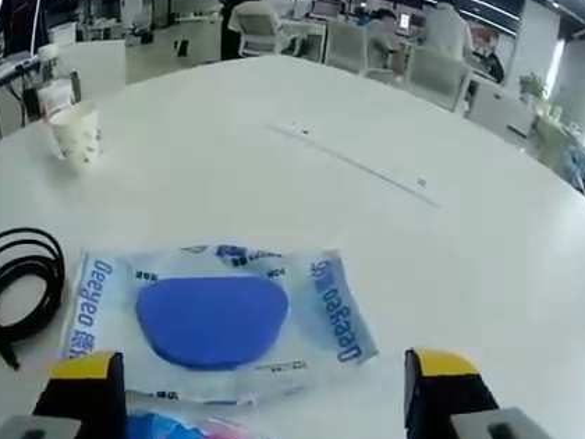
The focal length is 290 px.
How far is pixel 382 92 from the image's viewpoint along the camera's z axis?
2.490 feet

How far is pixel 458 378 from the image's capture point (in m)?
0.075

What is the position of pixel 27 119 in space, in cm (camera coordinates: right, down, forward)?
(-165.9, -67.2, 121.6)

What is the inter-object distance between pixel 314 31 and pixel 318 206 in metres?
3.542

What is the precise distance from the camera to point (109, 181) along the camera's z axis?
1.012 ft

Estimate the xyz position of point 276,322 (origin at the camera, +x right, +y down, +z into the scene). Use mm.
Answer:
(-10, 70, 191)

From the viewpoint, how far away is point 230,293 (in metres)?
0.201

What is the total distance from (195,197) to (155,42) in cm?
603.9

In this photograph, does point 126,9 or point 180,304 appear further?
point 126,9

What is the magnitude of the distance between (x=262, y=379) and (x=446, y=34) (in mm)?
2532

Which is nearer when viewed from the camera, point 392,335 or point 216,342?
point 216,342

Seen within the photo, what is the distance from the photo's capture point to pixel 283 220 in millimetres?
294

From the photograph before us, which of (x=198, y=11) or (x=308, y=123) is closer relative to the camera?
(x=308, y=123)

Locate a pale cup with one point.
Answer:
[75, 135]

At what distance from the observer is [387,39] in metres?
2.023

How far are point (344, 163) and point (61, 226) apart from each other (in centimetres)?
36.3

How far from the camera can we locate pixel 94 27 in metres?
3.846

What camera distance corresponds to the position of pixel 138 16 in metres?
4.205

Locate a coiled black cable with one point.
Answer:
(13, 285)
